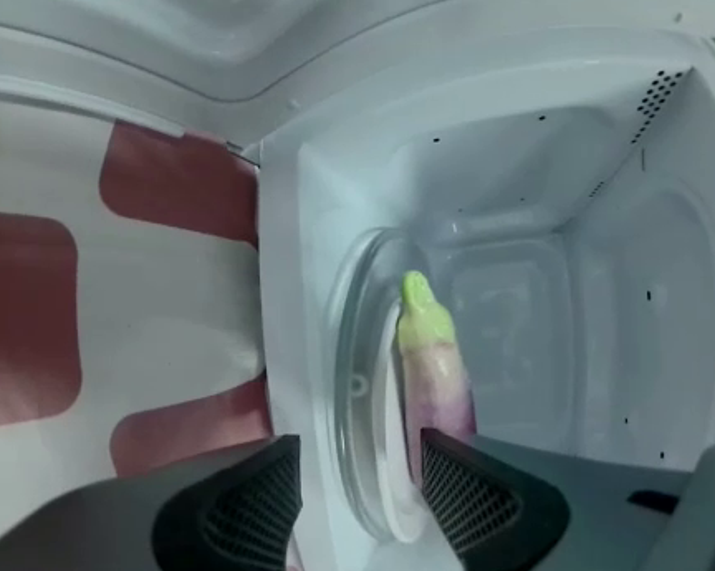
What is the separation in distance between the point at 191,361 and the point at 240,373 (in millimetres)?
26

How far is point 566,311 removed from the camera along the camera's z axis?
9.65 inches

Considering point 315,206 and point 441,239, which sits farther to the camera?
point 441,239

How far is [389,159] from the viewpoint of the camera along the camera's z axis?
0.443ft

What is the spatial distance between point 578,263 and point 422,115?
258 millimetres

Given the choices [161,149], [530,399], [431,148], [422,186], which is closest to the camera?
[161,149]

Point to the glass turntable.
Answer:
[359, 374]

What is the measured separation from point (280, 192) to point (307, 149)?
2.4cm

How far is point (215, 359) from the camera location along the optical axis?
10.3 centimetres

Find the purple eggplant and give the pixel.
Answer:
[436,361]

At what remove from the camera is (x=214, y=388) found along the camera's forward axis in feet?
0.326

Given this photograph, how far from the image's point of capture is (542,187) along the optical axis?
19.3 centimetres

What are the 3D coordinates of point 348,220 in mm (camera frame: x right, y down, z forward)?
(-5, -34, 130)

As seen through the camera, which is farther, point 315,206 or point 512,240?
point 512,240

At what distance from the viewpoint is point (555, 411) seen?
235mm

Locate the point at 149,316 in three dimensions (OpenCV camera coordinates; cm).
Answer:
(-8.2, 1.1, 8.2)

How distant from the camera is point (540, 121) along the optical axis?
4.32 inches

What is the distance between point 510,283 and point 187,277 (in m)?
0.324

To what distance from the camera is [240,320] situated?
0.389ft
